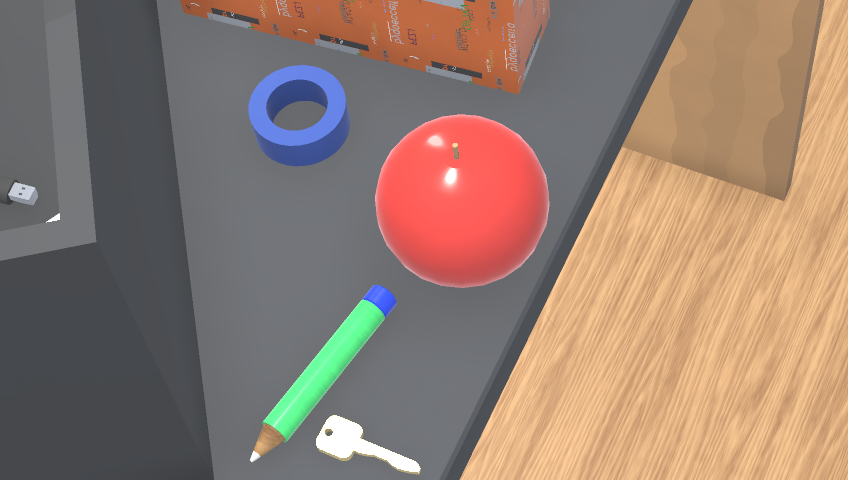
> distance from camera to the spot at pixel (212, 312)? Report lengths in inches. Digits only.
33.1
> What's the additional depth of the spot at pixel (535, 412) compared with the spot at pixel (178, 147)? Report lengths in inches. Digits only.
26.2
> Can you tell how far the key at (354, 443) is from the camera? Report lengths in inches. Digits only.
31.3
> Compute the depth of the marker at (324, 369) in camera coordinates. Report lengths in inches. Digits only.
31.7
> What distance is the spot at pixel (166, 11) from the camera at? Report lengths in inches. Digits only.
37.1
